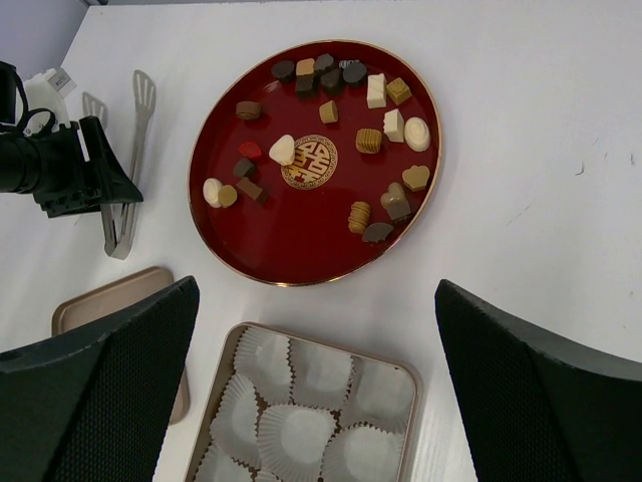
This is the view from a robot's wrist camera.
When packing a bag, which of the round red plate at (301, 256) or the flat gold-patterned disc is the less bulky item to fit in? the flat gold-patterned disc
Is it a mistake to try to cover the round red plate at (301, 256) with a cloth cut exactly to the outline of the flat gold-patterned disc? yes
